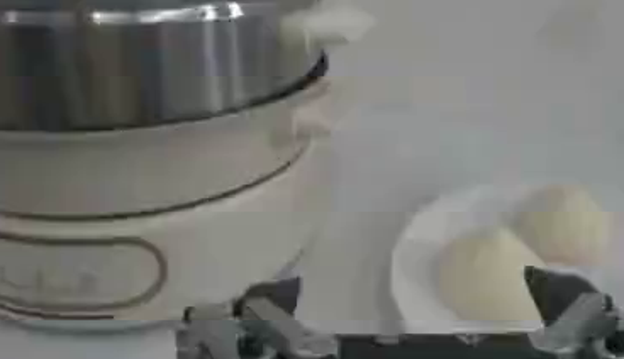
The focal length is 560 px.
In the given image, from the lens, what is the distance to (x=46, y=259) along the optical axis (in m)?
0.35

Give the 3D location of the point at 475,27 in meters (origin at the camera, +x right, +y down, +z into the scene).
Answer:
(0.215, -0.199, 0.697)

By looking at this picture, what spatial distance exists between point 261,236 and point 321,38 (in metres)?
0.14

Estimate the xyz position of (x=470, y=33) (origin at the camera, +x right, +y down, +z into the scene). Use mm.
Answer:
(209, -193, 701)

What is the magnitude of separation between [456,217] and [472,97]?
313 millimetres

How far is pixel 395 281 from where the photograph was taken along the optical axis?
394 mm

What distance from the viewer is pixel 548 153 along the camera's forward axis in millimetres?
617

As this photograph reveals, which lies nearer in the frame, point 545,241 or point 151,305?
point 151,305

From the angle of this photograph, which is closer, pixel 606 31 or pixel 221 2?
pixel 221 2

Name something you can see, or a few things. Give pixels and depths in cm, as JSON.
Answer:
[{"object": "steamer", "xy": [99, 36], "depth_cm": 28.9}, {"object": "baozi", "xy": [487, 273], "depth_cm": 40.4}]

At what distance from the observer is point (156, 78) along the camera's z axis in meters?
0.31

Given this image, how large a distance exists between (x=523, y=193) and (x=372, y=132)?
0.23m

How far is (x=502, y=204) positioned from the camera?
1.619 feet

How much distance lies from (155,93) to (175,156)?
0.04m

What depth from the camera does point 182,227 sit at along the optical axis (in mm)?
347

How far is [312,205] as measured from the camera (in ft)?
1.43

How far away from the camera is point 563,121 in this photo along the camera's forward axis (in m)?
0.71

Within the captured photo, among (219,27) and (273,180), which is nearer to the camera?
(219,27)
